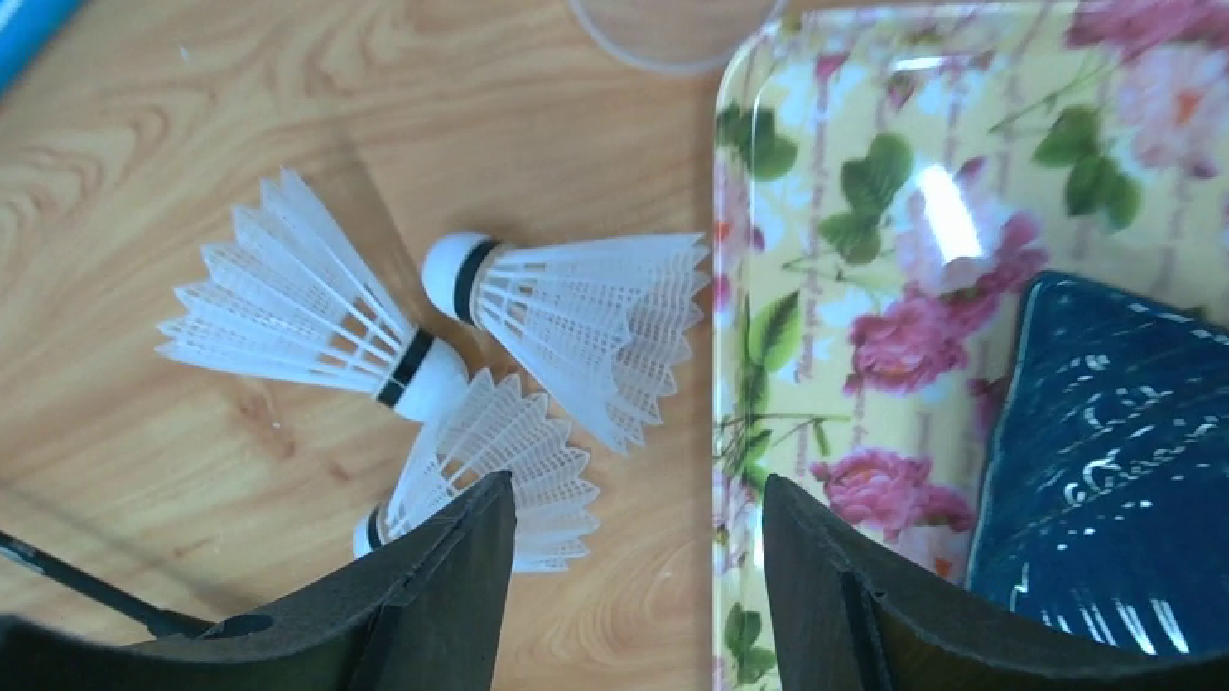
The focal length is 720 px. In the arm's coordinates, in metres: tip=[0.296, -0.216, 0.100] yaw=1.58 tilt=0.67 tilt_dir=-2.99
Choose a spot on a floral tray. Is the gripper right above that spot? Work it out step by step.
Floral tray: pixel (824, 196)
Spot straight below the gripper: (665, 401)
Gap right in the picture ≈ 0.045 m
Gap up in the picture ≈ 0.064 m
Picture right, in the arm's axes = (cos(yaw), sin(yaw)) = (cos(1.58), sin(1.58)) = (-0.009, 1.000)
Picture up, in the arm's axes = (-sin(yaw), cos(yaw)) = (-1.000, -0.009)
Move = gap right × picture right + gap up × picture up = 0.045 × (-0.009, 1.000) + 0.064 × (-1.000, -0.009) = (-0.064, 0.044) m
Goal = tip + move = (0.296, -0.216) + (-0.064, 0.044) = (0.232, -0.172) m
Length of the move = √((-0.064)² + 0.044²) = 0.078 m
Lined up (within 0.02 m)? 0.078 ≥ 0.02, so no
